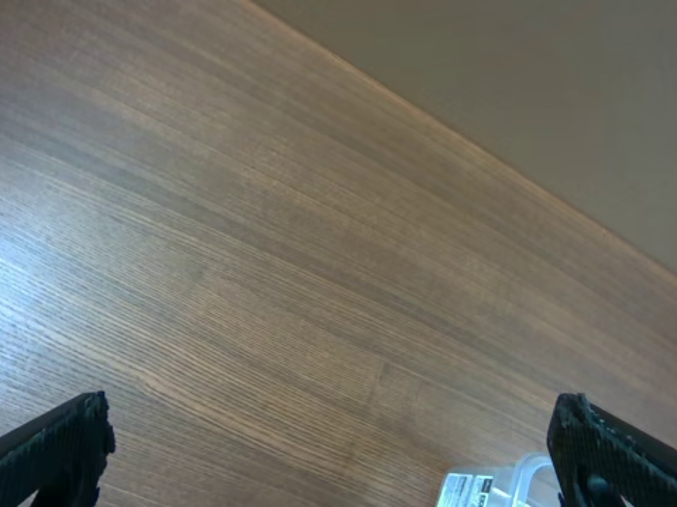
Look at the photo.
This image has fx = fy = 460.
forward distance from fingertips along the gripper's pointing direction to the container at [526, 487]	114 mm
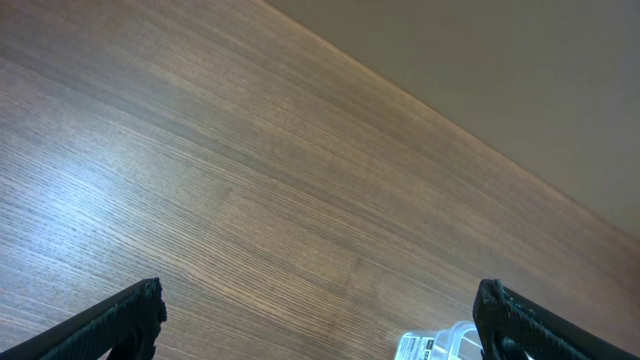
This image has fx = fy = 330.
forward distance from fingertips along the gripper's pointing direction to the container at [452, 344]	116 mm
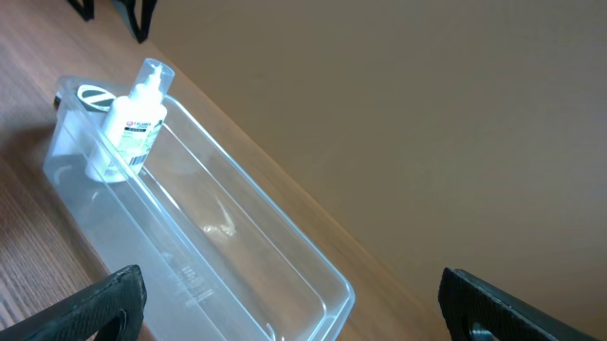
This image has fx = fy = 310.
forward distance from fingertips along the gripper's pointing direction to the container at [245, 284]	191 mm
